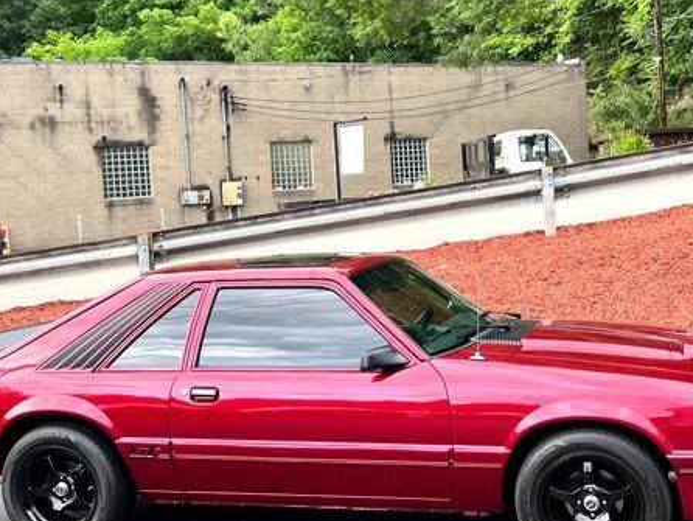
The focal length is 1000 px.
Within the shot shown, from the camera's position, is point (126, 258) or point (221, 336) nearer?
point (221, 336)

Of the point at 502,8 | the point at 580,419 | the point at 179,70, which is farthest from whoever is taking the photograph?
the point at 179,70

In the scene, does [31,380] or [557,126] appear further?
[557,126]

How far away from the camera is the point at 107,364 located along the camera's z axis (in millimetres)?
5289

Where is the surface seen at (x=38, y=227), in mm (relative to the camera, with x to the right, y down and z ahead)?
(-9755, -1040, 31971)

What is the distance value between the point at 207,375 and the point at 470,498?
143 cm

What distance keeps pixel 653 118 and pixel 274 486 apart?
34.5 metres

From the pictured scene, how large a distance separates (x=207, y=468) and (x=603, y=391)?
198cm

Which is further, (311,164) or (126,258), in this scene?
(311,164)

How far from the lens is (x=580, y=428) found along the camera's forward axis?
460cm

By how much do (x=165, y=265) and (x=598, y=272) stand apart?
509cm

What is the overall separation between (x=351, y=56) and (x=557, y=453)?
4546 centimetres

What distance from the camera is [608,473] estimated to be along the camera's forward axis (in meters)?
4.54

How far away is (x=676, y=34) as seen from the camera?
2967 cm

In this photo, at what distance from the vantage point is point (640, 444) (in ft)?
14.9

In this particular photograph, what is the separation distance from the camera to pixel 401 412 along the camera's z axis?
15.5 feet

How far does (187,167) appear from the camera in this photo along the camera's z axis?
33.6 m

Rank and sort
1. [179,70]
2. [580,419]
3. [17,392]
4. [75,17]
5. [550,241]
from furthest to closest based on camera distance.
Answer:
[75,17]
[179,70]
[550,241]
[17,392]
[580,419]

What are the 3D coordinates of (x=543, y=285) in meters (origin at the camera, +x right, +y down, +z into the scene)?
(1.90, 0.24, 9.64)

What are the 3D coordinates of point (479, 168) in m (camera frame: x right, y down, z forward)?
(4.29, -2.96, 32.19)

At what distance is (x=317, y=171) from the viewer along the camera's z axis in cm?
3516

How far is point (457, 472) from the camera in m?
4.70

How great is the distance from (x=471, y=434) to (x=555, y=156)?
995 inches
